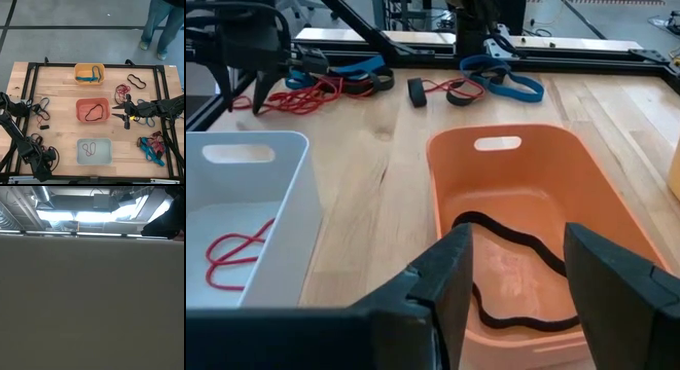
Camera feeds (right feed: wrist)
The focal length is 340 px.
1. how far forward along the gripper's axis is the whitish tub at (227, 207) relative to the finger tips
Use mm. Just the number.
197
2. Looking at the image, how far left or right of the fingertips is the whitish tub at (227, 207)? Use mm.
left: 259
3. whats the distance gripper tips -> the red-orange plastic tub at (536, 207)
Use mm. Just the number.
245
